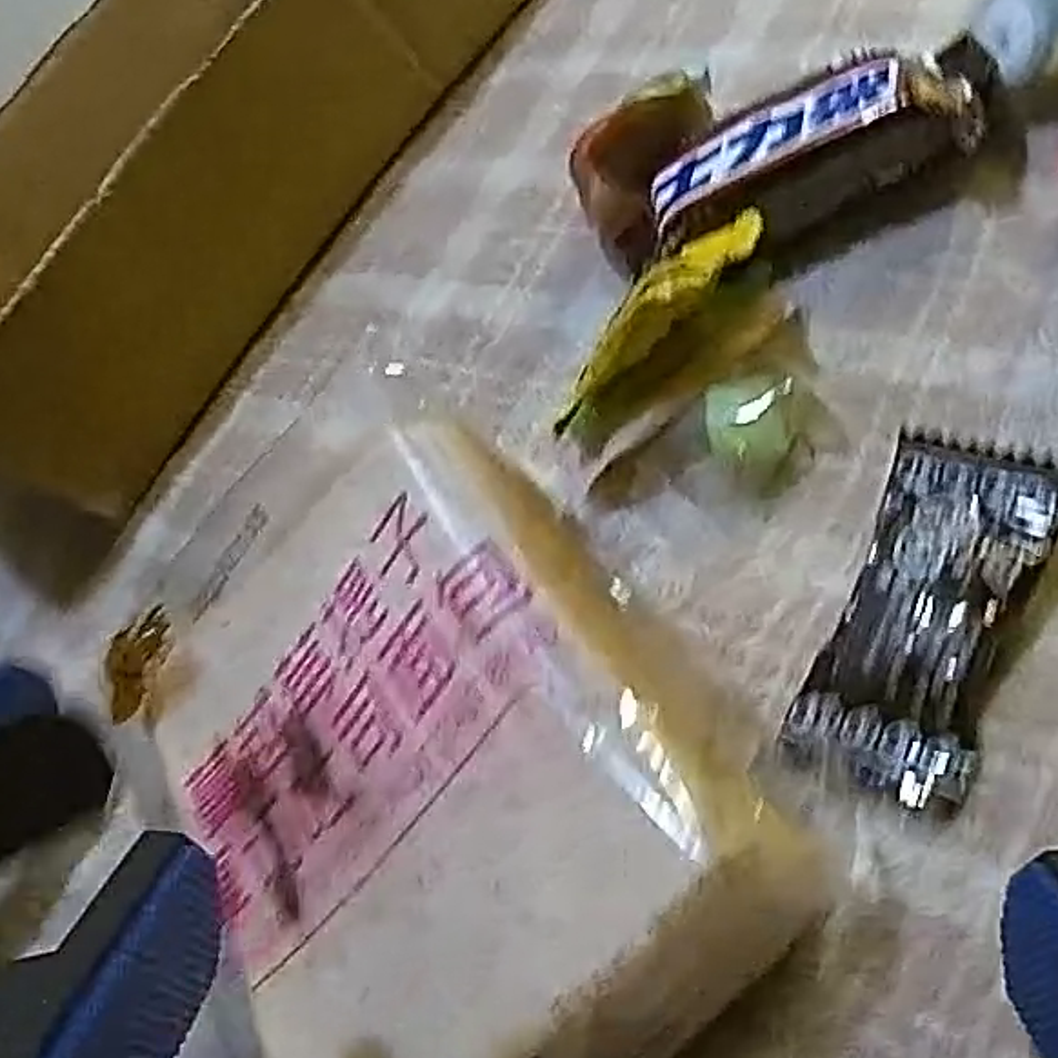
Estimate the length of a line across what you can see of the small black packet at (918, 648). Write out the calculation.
Real span: about 5.2 cm
Opposite edges: (863, 789), (997, 449)
Span in the image = sqrt((997 - 863)^2 + (789 - 449)^2) = 365 px
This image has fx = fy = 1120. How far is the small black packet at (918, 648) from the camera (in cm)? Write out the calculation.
Depth = focal length * real span / span in the image = 1120 * 5.2 / 365 = 16.0 cm
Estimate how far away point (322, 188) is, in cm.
28.0
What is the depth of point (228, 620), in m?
0.175
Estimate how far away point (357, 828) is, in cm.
14.8
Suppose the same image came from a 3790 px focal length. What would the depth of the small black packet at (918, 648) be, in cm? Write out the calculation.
Depth = focal length * real span / span in the image = 3790 * 5.2 / 365 = 54.0 cm
